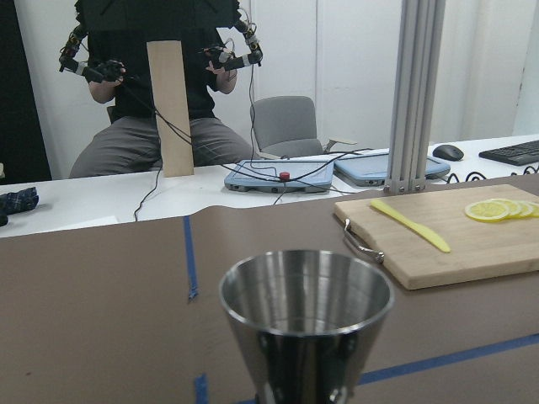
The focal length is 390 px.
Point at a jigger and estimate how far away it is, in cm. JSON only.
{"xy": [298, 357], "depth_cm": 16.5}
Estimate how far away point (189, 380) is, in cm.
32.3
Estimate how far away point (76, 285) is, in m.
0.465
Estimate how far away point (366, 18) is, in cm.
252.7
